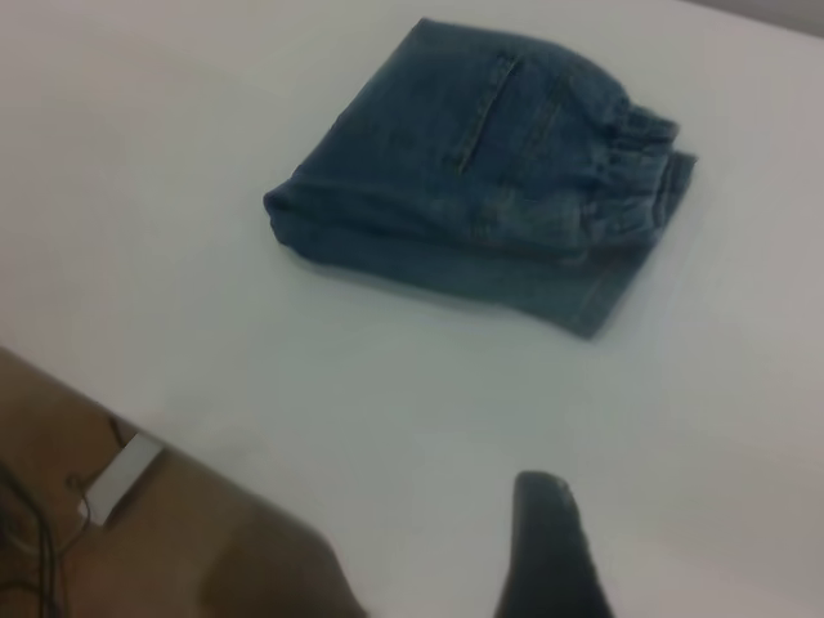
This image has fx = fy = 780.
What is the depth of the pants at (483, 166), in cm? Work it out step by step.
Physical span: about 26.2 cm
Endpoints: (332, 124), (669, 219)
Apparent span = sqrt((669 - 332)^2 + (219 - 124)^2) = 350 px
Depth = focal length * physical span / apparent span = 780 * 26.2 / 350 = 58.4 cm
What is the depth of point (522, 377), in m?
0.501
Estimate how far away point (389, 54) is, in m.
0.679
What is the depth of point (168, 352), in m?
0.530
